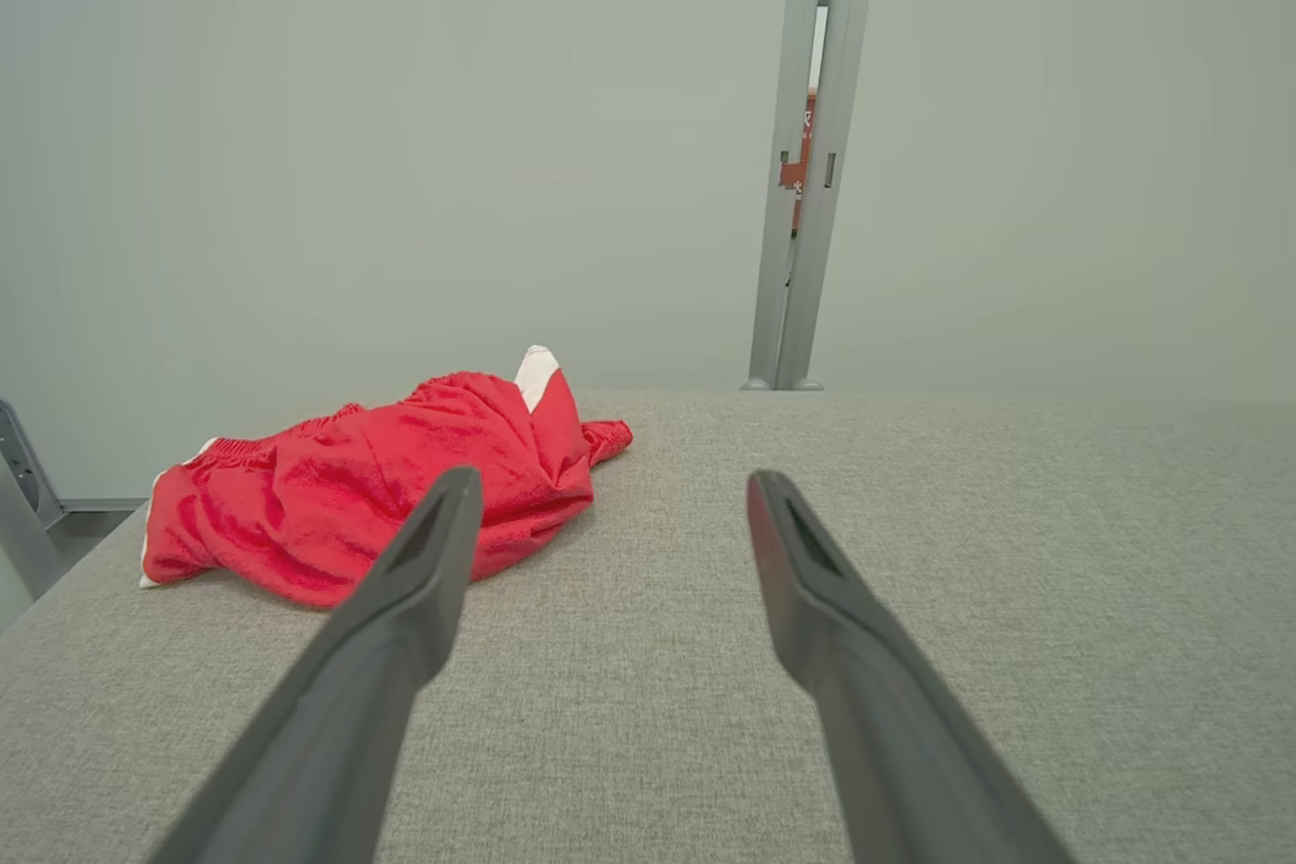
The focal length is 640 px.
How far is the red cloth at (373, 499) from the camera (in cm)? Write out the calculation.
Physical size ≈ 25.5 cm
Edge pixels: (143, 561), (630, 432)
Size in pixels = √((630 − 143)² + (561 − 432)²) = 504 px
Depth = focal length × physical size / size in pixels = 640 × 25.5 / 504 = 32.4 cm
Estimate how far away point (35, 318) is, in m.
0.767
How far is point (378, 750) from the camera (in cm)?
7.0
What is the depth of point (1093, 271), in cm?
72.8
